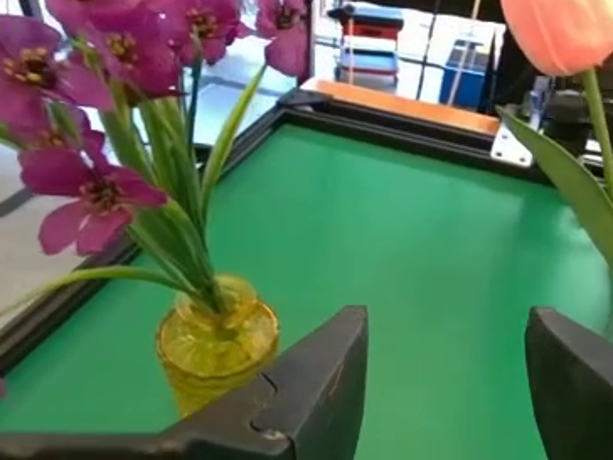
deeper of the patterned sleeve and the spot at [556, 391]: patterned sleeve not visible
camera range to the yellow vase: 32.8 cm
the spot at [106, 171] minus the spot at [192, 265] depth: -11.6 cm
